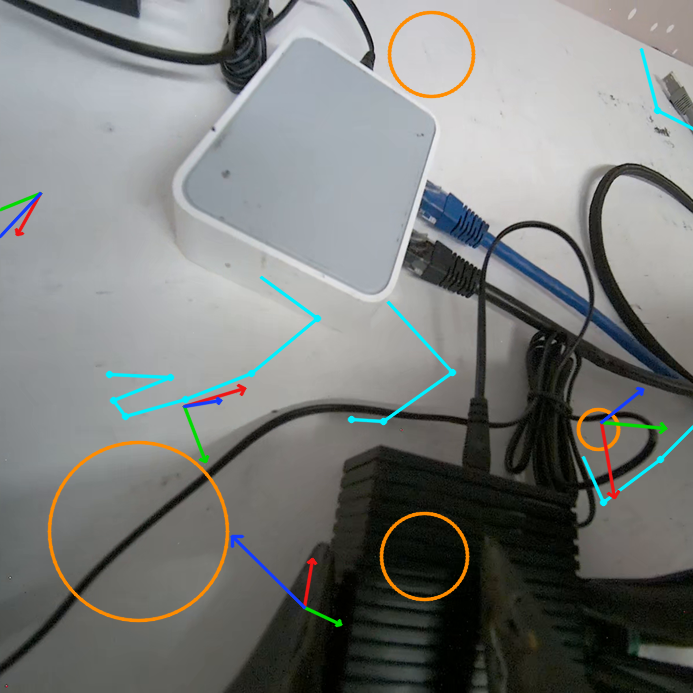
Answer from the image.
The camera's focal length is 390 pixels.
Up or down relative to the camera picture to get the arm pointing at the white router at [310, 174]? Up
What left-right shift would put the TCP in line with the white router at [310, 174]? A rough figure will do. 3 cm to the left
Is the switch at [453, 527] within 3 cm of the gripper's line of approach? Yes
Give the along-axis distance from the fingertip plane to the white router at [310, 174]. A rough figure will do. Approximately 8 cm
